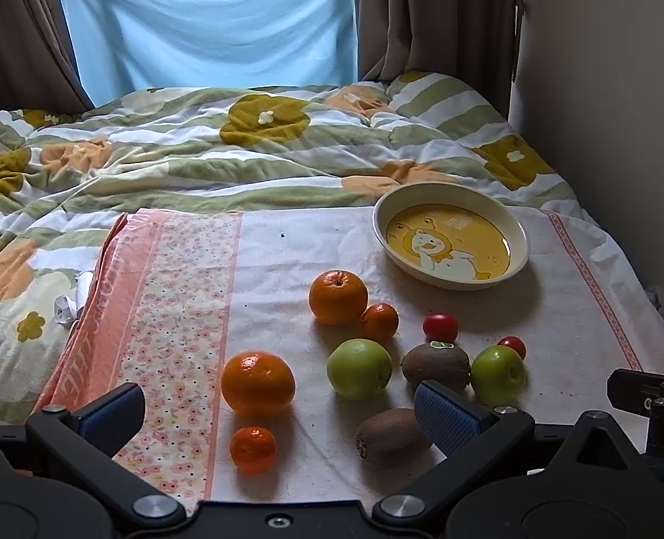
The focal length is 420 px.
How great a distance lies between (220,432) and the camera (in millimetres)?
336

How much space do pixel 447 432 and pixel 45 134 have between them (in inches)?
58.88

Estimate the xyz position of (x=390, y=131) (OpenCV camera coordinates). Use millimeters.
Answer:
(161, -367, 1072)

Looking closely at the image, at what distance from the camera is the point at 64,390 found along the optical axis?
310 millimetres

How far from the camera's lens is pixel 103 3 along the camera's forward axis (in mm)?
1246

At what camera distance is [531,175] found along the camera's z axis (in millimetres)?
960

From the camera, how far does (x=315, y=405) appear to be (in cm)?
36.1

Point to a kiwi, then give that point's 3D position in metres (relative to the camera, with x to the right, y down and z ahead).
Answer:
[389,433], at (0.047, 0.125, 0.305)

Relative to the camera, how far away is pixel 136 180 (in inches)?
37.31

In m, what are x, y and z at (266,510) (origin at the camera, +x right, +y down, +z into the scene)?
(-0.010, 0.039, 0.060)

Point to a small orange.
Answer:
(252, 449)

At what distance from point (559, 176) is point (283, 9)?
46.49 inches

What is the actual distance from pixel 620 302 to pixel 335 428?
40.0 cm

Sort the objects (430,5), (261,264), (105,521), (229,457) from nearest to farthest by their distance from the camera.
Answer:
(105,521) < (229,457) < (261,264) < (430,5)

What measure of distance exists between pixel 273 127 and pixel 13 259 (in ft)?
2.475

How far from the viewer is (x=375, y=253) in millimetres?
511

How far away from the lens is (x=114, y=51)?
1.400 metres

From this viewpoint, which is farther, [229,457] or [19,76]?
[19,76]

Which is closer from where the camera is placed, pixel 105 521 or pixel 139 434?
pixel 105 521
